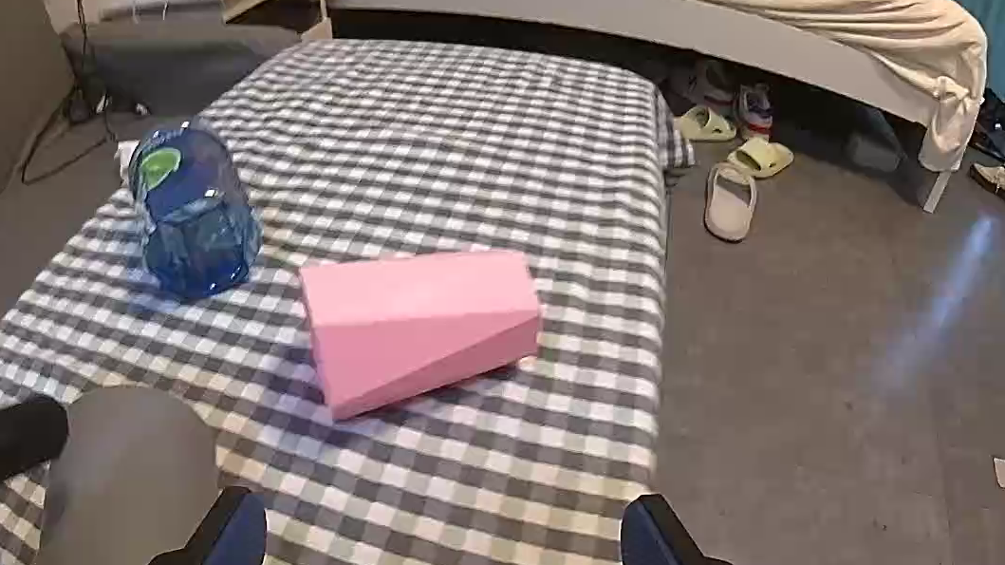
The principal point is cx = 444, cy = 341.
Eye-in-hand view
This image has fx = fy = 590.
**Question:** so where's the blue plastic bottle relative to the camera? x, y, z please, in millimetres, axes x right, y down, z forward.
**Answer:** [-132, -67, 279]

